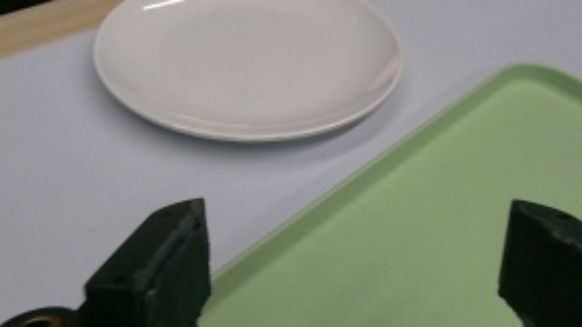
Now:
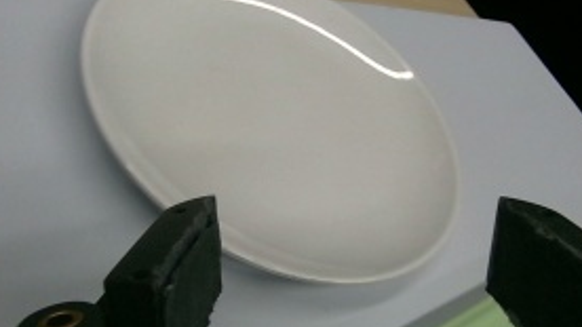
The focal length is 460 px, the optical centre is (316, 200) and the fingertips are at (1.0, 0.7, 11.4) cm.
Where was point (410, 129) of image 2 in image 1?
[350, 26]
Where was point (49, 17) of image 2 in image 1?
[70, 67]
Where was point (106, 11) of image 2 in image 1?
[103, 45]
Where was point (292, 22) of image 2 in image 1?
out of view
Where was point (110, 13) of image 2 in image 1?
[106, 46]
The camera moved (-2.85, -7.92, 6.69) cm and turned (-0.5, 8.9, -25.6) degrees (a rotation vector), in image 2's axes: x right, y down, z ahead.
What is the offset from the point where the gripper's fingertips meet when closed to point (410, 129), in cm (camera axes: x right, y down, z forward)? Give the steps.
In image 1: (350, 26)
Lens distortion: small
Corrected for the turn = (350, 26) rotated by (0.5, -8.9, 25.6) degrees = (353, 40)
Parallax in y = 40 - 129 = -89 px
Pixels from centre = 40 - 200 = -160 px
Depth = (focal length * move down - pixels from centre * move ahead) / parallax = (460 * (-7.92) - (-160) * 6.69) / (-89) = (-3643.2 - (-1070.4)) / (-89) = -2572.8 / (-89) = 28.9 cm
Right of the camera = (x - centre x) * depth / focal length = (410 - 316) * 28.9 / 460 = 5.9 cm
Down from the camera = (y - centre y) * depth / focal length = (129 - 200) * 28.9 / 460 = -4.5 cm
From the fingertips = (right, down, depth) - fingertips = (5.9, -4.5, 28.9) - (1.0, 0.7, 11.4) = (4.9, -5.2, 17.5) cm
If I closed now, would that point be between the fingertips? no
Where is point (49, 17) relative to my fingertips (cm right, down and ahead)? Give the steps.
In image 1: (70, 67)
Lens distortion: small
Corrected for the turn = (70, 67) rotated by (0.5, -8.9, 25.6) degrees = (65, -68)
Parallax in y = -68 - 17 = -85 px
Pixels from centre = -68 - 200 = -268 px
Depth = (focal length * move down - pixels from centre * move ahead) / parallax = (460 * (-7.92) - (-268) * 6.69) / (-85) = (-3643.2 - (-1792.92)) / (-85) = -1850.28 / (-85) = 21.8 cm
Right of the camera ~ -12.8 cm
Down from the camera ~ -8.8 cm
From the fingertips = (right, down, depth) - fingertips = (-12.8, -8.8, 21.8) - (1.0, 0.7, 11.4) = (-13.8, -9.5, 10.4) cm
If I closed now, would that point be between the fingertips? no
